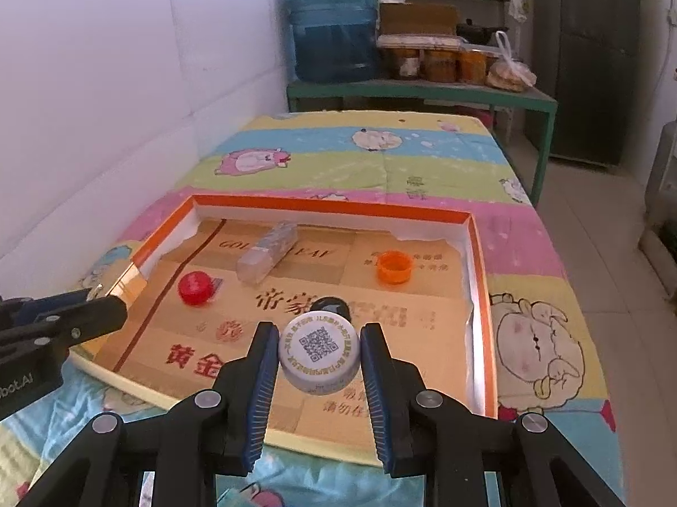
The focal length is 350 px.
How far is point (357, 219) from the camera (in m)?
0.341
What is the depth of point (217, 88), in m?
0.598
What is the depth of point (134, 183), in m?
0.421
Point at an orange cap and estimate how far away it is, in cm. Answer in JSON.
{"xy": [392, 266], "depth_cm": 29.2}
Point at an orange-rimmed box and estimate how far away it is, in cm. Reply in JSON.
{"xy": [144, 358], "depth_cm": 23.4}
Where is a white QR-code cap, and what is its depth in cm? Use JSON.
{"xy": [320, 345], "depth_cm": 11.7}
